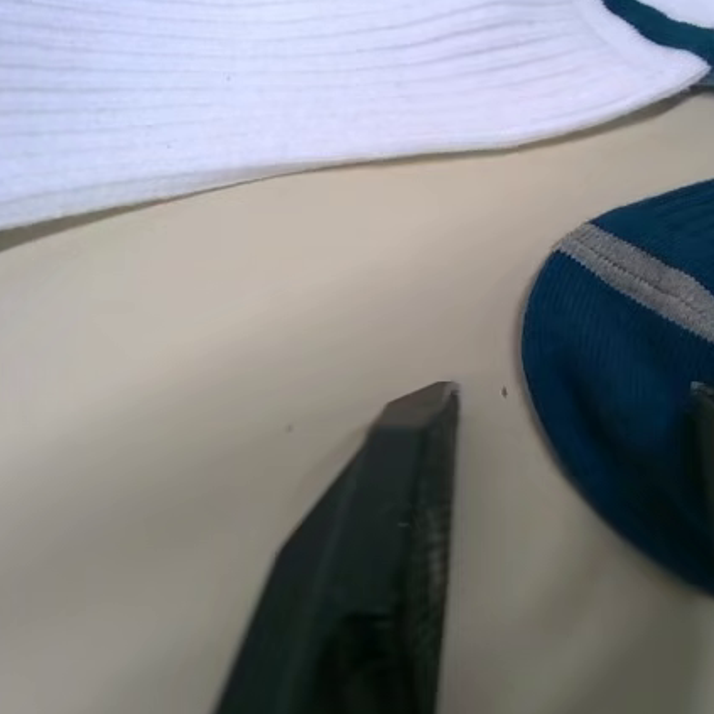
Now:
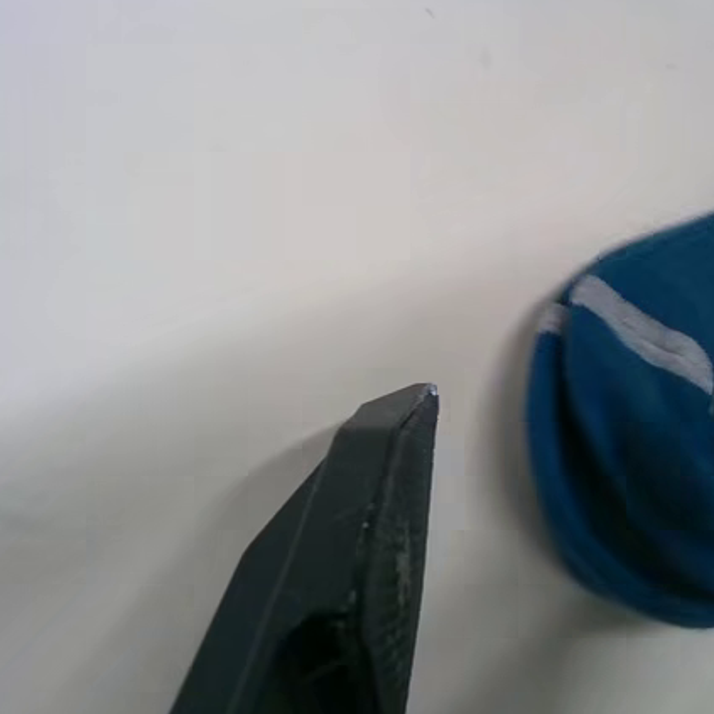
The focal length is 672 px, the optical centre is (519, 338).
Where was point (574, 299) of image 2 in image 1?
moved
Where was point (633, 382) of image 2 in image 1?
moved
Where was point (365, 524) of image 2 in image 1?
on the gripper
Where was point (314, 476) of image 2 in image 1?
on the gripper
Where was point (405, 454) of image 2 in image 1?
on the gripper
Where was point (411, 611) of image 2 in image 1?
on the gripper
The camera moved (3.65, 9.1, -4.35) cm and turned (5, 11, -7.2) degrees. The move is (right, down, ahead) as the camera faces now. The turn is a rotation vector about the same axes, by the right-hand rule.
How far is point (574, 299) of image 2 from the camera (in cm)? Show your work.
In image 1: it moved, so can't triangulate
Depth by eye ~ 12.8 cm
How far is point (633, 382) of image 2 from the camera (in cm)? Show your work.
In image 1: it moved, so can't triangulate
Depth by eye ~ 11.3 cm
